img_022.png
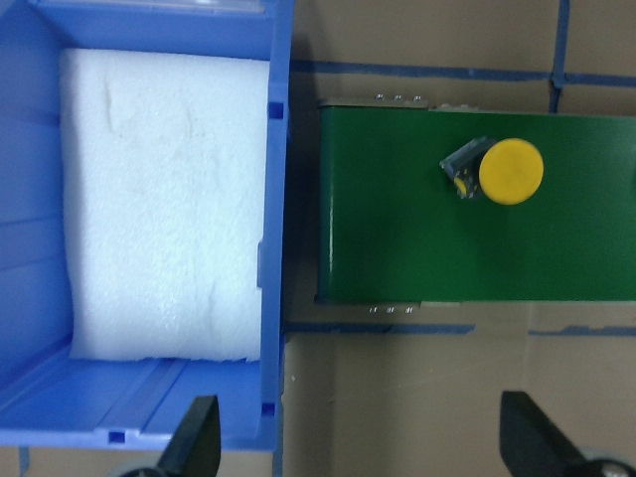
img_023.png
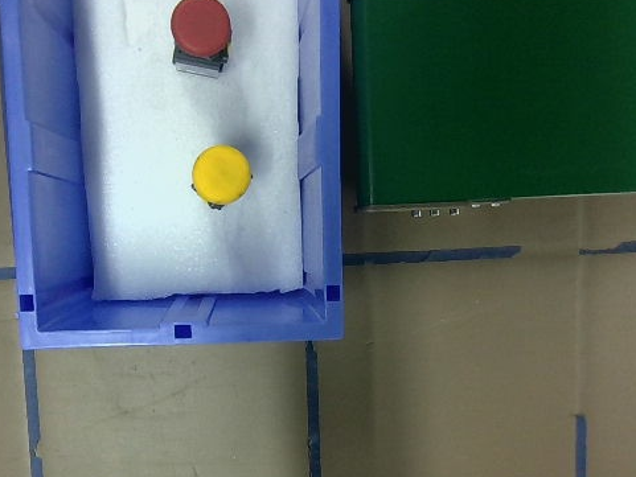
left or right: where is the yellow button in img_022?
right
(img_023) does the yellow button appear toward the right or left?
left
